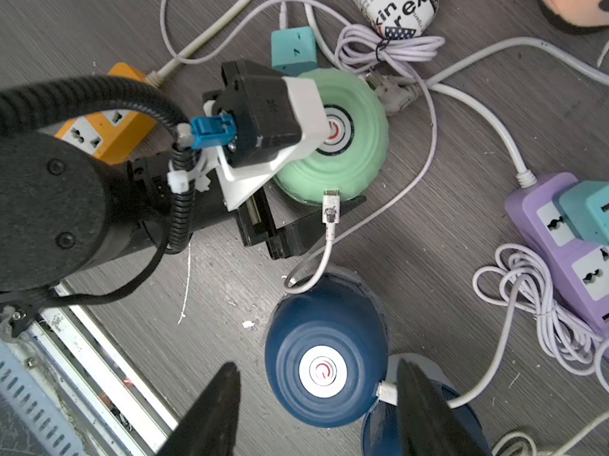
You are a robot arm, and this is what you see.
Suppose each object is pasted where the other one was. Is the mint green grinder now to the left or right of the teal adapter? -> Right
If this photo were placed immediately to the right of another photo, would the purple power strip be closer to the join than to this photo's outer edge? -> No
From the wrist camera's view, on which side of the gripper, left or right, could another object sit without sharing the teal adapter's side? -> Left
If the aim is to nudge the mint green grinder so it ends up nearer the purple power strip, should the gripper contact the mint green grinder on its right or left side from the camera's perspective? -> Left
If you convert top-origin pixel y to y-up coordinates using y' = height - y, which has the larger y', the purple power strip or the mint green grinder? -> The mint green grinder
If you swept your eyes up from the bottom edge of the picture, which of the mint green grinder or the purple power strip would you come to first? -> The purple power strip
